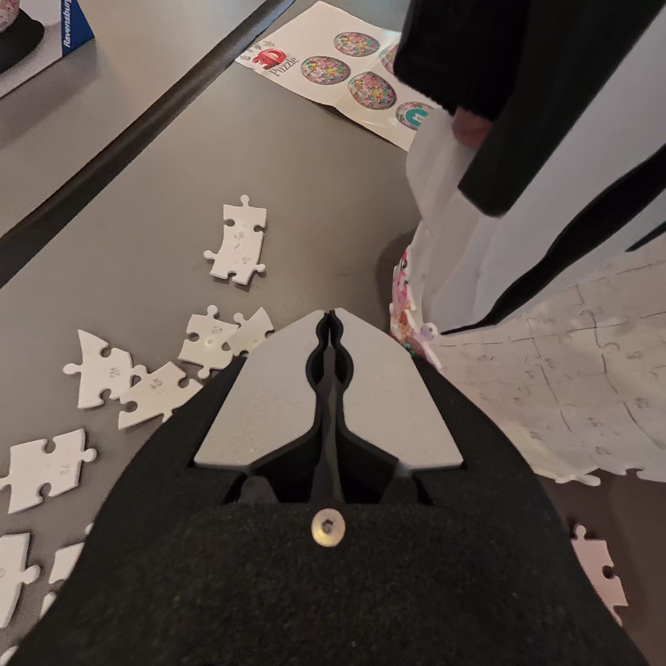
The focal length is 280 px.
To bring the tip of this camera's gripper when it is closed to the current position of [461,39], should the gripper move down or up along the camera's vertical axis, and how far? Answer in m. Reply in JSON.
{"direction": "up", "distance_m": 0.046}

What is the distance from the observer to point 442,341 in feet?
0.544

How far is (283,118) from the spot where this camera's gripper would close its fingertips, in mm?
193

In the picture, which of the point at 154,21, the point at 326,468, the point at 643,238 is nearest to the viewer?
the point at 643,238

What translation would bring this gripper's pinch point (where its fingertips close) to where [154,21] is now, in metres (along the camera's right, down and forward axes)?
(-0.162, -0.276, 0.113)

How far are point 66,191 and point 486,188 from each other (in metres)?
0.247

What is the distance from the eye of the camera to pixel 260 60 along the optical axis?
0.832ft

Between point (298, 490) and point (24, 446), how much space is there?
127mm

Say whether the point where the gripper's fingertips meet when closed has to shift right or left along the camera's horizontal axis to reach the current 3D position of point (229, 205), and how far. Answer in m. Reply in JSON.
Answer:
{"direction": "left", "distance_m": 0.070}

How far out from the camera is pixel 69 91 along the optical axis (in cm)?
21.3

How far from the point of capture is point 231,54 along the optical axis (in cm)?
25.2

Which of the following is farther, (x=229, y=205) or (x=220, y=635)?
(x=229, y=205)

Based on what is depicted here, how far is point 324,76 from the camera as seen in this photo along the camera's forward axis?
0.839 feet

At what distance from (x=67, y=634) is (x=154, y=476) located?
0.079 ft

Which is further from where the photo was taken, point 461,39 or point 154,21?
point 154,21

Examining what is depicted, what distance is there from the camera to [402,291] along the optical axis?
0.349ft

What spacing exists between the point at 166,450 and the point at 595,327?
0.656 feet

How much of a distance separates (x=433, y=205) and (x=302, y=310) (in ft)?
0.334

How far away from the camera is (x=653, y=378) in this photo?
0.414 ft

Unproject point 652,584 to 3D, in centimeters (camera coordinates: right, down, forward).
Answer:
(16.0, 12.6, 14.0)

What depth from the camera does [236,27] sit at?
0.877 feet

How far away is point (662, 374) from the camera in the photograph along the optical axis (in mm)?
124

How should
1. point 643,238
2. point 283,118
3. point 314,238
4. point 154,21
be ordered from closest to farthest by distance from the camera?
point 643,238
point 314,238
point 283,118
point 154,21

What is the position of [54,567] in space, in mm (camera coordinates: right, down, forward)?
(-114, 96, 114)

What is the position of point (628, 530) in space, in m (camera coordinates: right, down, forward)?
(0.156, 0.104, 0.148)

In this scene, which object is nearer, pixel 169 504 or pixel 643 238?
pixel 169 504
